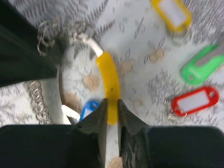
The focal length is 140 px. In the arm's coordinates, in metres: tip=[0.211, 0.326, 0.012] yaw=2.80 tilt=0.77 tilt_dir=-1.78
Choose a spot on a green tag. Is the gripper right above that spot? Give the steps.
Green tag: at (201, 67)
Where the gripper would land: (112, 102)
Error right in the image ≈ 0.087 m
Error up in the image ≈ 0.037 m
Image right, in the arm's axes = (cos(yaw), sin(yaw)) = (cos(2.80), sin(2.80)) = (-0.942, 0.335)
Image up, in the arm's axes = (-sin(yaw), cos(yaw)) = (-0.335, -0.942)
Move = error right × image right + error up × image up = 0.087 × (-0.942, 0.335) + 0.037 × (-0.335, -0.942) = (-0.094, -0.006) m
Target = tip + move = (0.211, 0.326) + (-0.094, -0.006) = (0.117, 0.320) m
Length of the move = √((-0.094)² + (-0.006)²) = 0.094 m
Lined up (within 0.02 m)? 0.094 ≥ 0.02, so no
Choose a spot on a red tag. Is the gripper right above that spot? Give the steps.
Red tag: at (192, 101)
Where the gripper would land: (112, 102)
Error right in the image ≈ 0.083 m
Error up in the image ≈ 0.002 m
Image right, in the arm's axes = (cos(yaw), sin(yaw)) = (cos(2.80), sin(2.80)) = (-0.942, 0.335)
Image up, in the arm's axes = (-sin(yaw), cos(yaw)) = (-0.335, -0.942)
Move = error right × image right + error up × image up = 0.083 × (-0.942, 0.335) + 0.002 × (-0.335, -0.942) = (-0.079, 0.026) m
Target = tip + move = (0.211, 0.326) + (-0.079, 0.026) = (0.132, 0.352) m
Length of the move = √((-0.079)² + 0.026²) = 0.083 m
Lined up (within 0.02 m)? 0.083 ≥ 0.02, so no
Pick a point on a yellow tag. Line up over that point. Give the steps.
Yellow tag: at (173, 12)
Where the gripper would land: (112, 102)
Error right in the image ≈ 0.060 m
Error up in the image ≈ 0.091 m
Image right, in the arm's axes = (cos(yaw), sin(yaw)) = (cos(2.80), sin(2.80)) = (-0.942, 0.335)
Image up, in the arm's axes = (-sin(yaw), cos(yaw)) = (-0.335, -0.942)
Move = error right × image right + error up × image up = 0.060 × (-0.942, 0.335) + 0.091 × (-0.335, -0.942) = (-0.087, -0.066) m
Target = tip + move = (0.211, 0.326) + (-0.087, -0.066) = (0.124, 0.260) m
Length of the move = √((-0.087)² + (-0.066)²) = 0.109 m
Lined up to begin with (within 0.02 m)? 0.109 ≥ 0.02, so no
